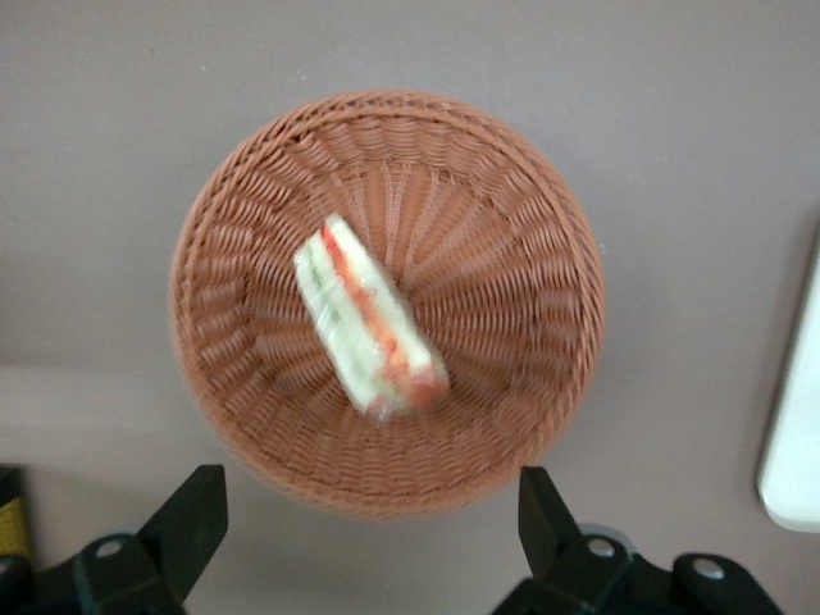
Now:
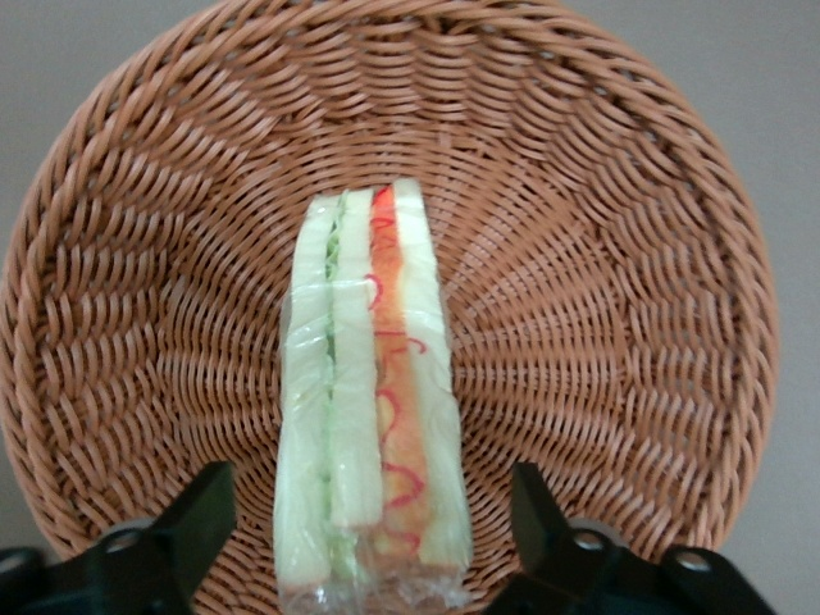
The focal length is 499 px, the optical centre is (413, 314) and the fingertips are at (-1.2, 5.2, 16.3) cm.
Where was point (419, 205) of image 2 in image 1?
[343, 225]
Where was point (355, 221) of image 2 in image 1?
[319, 251]
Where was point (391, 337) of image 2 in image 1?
[359, 295]
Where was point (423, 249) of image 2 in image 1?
[354, 247]
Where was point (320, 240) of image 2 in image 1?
[307, 272]
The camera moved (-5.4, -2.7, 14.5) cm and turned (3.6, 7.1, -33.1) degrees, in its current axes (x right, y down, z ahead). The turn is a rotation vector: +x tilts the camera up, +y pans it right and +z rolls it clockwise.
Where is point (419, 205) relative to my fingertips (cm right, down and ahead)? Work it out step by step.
In image 1: (343, 225)
Lens distortion: small
With the camera's turn undone = (343, 225) rotated by (-3.6, -7.1, 33.1) degrees = (335, 213)
Parallax in x = 335 - 419 = -84 px
Pixels from centre = 335 - 413 = -78 px
Depth = (focal length * move right - pixels from centre * move ahead) / parallax = (499 * (-5.4) - (-78) * 14.5) / (-84) = (-2694.6 - (-1131)) / (-84) = -1563.6 / (-84) = 18.6 cm
Right of the camera = (x - centre x) * depth / focal length = (419 - 413) * 18.6 / 499 = 0.2 cm
Down from the camera = (y - centre y) * depth / focal length = (205 - 314) * 18.6 / 499 = -4.1 cm
From the fingertips = (right, down, depth) - fingertips = (0.2, -4.1, 18.6) - (-1.2, 5.2, 16.3) = (1.4, -9.3, 2.3) cm
Between the fingers? no
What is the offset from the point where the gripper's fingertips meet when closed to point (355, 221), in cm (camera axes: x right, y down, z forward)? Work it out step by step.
In image 1: (319, 251)
Lens distortion: small
With the camera's turn undone = (319, 251) rotated by (-3.6, -7.1, 33.1) degrees = (300, 220)
Parallax in x = 300 - 355 = -55 px
Pixels from centre = 300 - 413 = -113 px
Depth = (focal length * move right - pixels from centre * move ahead) / parallax = (499 * (-5.4) - (-113) * 14.5) / (-55) = (-2694.6 - (-1638.5)) / (-55) = -1056.1 / (-55) = 19.2 cm
Right of the camera = (x - centre x) * depth / focal length = (355 - 413) * 19.2 / 499 = -2.2 cm
Down from the camera = (y - centre y) * depth / focal length = (221 - 314) * 19.2 / 499 = -3.6 cm
From the fingertips = (right, down, depth) - fingertips = (-2.2, -3.6, 19.2) - (-1.2, 5.2, 16.3) = (-1.0, -8.8, 2.9) cm
Between the fingers? no
